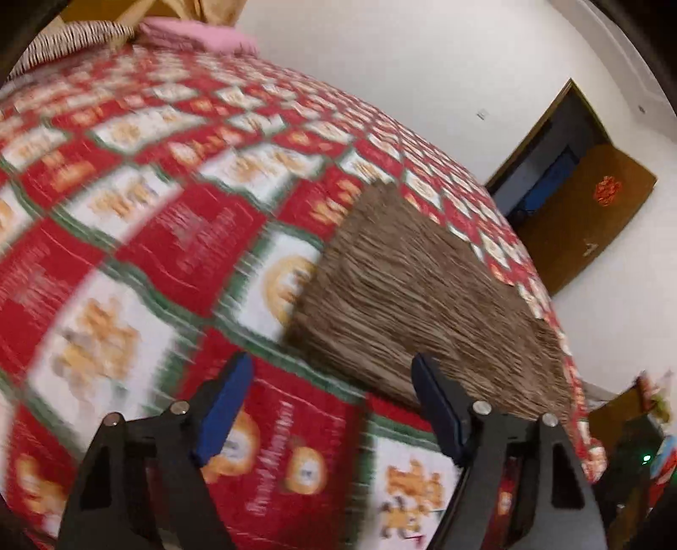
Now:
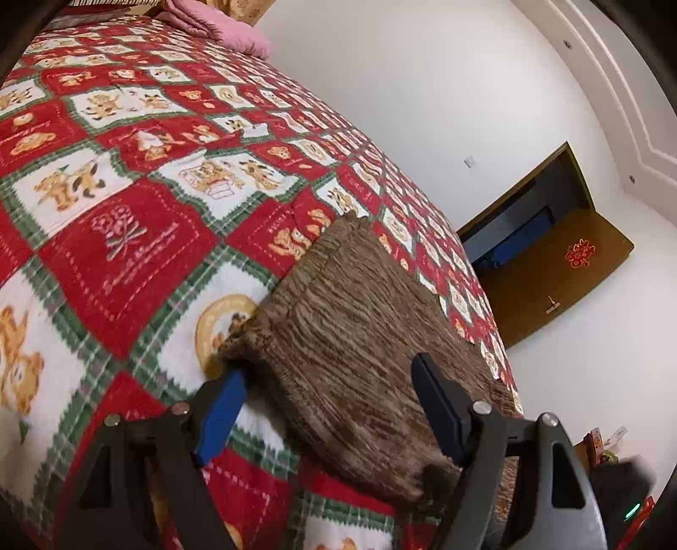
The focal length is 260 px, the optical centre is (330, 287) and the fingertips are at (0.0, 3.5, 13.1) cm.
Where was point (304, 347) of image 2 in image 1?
[356, 293]
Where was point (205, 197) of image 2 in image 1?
[246, 185]
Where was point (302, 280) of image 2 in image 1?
[345, 239]
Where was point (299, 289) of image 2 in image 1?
[344, 246]
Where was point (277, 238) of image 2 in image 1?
[316, 209]
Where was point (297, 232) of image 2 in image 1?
[332, 202]
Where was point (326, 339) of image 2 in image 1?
[373, 284]
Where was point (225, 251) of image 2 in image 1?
[275, 225]
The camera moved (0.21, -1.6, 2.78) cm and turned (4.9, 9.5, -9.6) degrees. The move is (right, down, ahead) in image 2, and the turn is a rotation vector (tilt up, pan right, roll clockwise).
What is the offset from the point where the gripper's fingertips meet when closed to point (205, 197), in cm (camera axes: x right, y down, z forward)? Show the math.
Same point in image 1: (246, 185)
Lens distortion: too large to triangulate
Estimated depth ≈ 16.3 cm
Right of the camera ≈ -9.0 cm
Down from the camera ≈ -6.5 cm
Offset = (right, down, depth) - fingertips = (-9.0, -6.5, 16.3) - (0.0, 3.5, 13.1) = (-9.0, -10.0, 3.2) cm
Between the fingers? no
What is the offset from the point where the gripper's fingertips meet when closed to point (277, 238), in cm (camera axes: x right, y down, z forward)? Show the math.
Same point in image 1: (316, 209)
Lens distortion: too large to triangulate
Estimated depth ≈ 18.8 cm
Right of the camera = (x - centre x) × depth / focal length = (277 - 330) × 18.8 / 260 = -3.8 cm
Down from the camera = (y - centre y) × depth / focal length = (238 - 287) × 18.8 / 260 = -3.5 cm
Offset = (right, down, depth) - fingertips = (-3.8, -3.5, 18.8) - (0.0, 3.5, 13.1) = (-3.8, -7.0, 5.7) cm
Between the fingers? no
